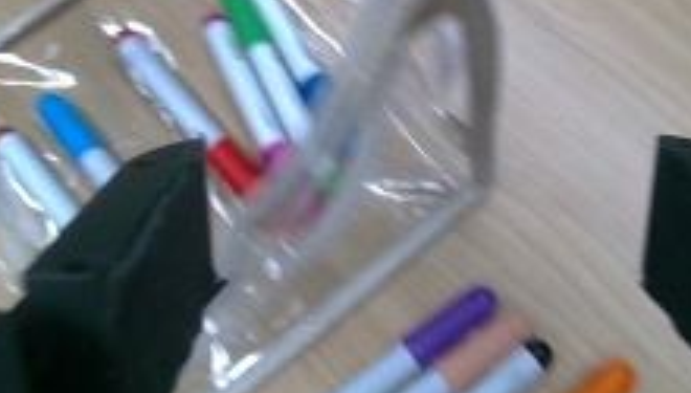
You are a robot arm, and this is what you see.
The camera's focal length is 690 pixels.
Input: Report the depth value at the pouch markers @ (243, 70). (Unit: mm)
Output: 356
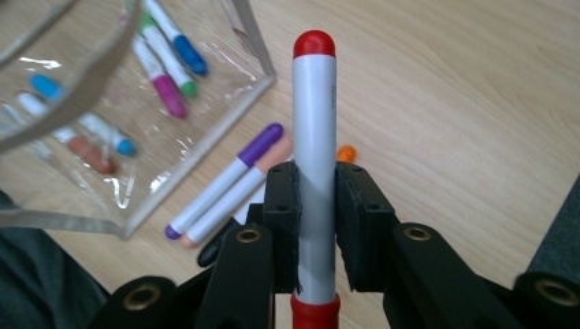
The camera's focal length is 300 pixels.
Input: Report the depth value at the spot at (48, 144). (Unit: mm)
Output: 287
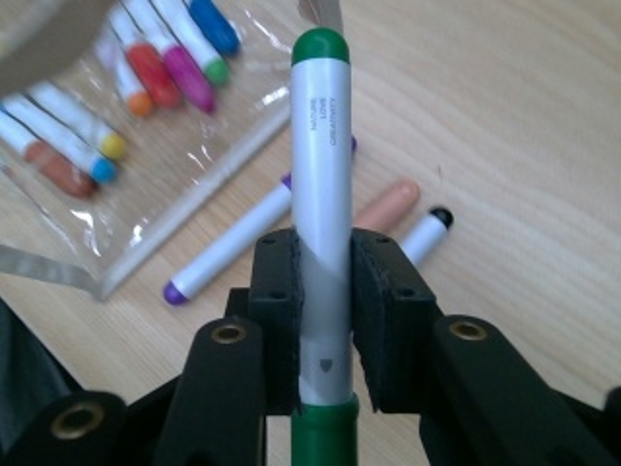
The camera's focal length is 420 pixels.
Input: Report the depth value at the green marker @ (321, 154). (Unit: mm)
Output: 106
